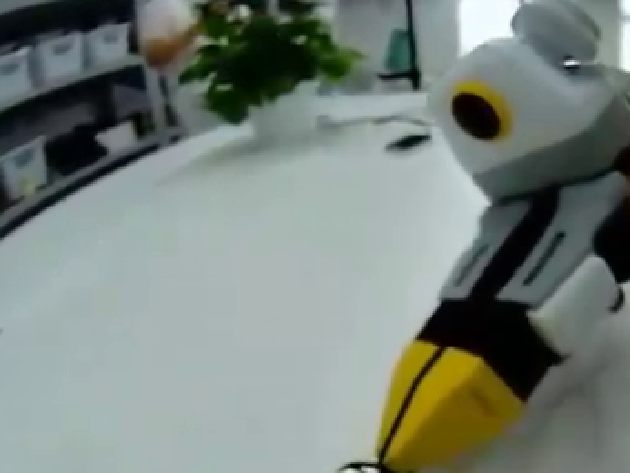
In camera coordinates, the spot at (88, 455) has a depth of 15.8 cm.
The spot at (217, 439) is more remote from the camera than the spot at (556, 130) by 4.3 cm.
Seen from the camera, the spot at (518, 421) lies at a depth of 14.0 cm.
